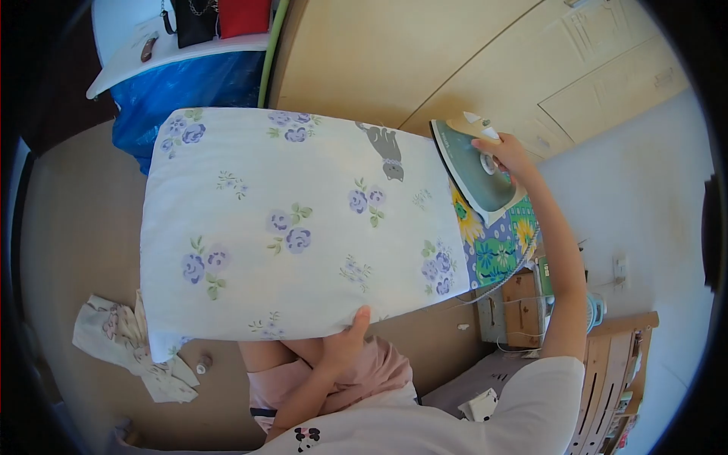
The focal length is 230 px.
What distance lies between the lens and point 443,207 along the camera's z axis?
399 millimetres

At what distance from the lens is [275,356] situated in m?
0.361

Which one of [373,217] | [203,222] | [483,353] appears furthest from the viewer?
[483,353]

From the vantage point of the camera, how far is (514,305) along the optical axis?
2.645ft

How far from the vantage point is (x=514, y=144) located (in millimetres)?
319

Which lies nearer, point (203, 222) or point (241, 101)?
point (203, 222)

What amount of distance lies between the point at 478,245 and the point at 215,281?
17.36 inches

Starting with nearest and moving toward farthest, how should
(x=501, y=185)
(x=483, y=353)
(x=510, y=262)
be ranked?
(x=501, y=185) → (x=510, y=262) → (x=483, y=353)

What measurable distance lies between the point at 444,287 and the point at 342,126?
306 mm

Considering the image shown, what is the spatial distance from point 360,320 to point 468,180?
0.315m

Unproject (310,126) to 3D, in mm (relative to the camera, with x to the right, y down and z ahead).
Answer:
(-79, -156, 312)

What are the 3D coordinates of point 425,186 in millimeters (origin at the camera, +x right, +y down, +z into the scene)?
(107, -80, 392)

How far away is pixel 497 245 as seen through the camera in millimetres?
446

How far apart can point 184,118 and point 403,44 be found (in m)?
0.394

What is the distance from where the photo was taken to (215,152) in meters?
0.240

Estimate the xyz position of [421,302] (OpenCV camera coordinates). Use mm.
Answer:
(89, 107, 341)

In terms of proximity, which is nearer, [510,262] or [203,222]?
[203,222]

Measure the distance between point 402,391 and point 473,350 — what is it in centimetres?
77.8

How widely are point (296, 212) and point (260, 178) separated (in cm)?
6.3

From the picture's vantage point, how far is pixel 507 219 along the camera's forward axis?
482 millimetres

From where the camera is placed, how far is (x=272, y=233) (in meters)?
0.263

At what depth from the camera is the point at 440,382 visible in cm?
82.8

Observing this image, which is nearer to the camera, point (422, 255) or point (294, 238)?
point (294, 238)
